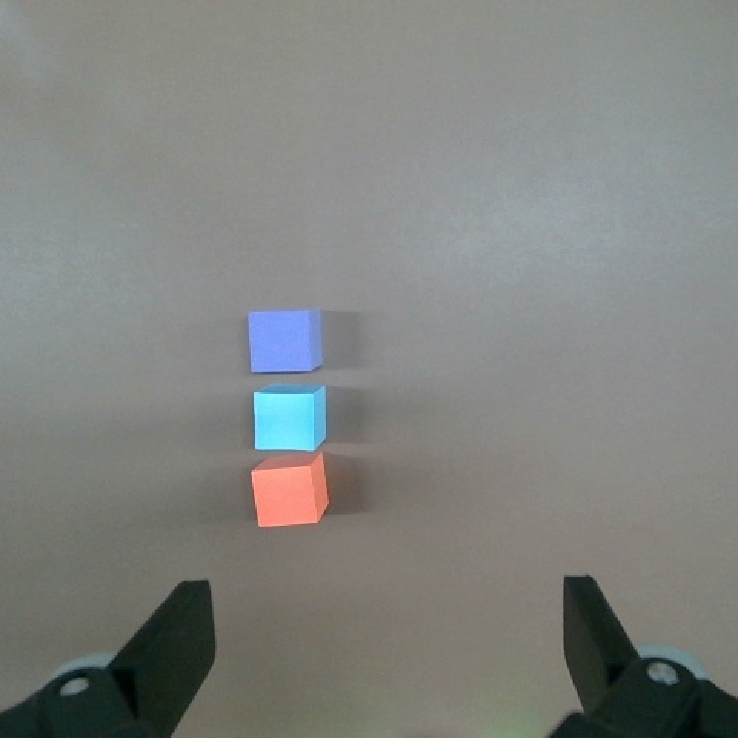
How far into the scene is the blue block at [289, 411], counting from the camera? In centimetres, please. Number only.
59.1
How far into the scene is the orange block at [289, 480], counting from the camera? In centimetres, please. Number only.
60.5
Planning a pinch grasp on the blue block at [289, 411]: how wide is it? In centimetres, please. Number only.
6.9
